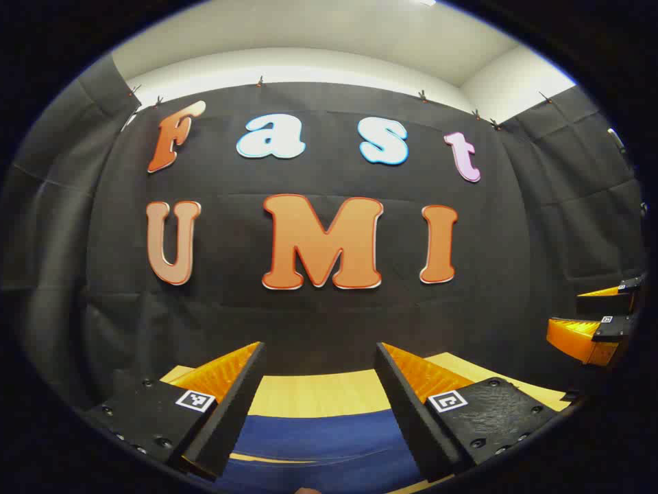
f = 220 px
distance camera to pixel (266,239): 648 mm.
distance camera to pixel (297,289): 656 mm.
pixel (491,342) depth: 689 mm.
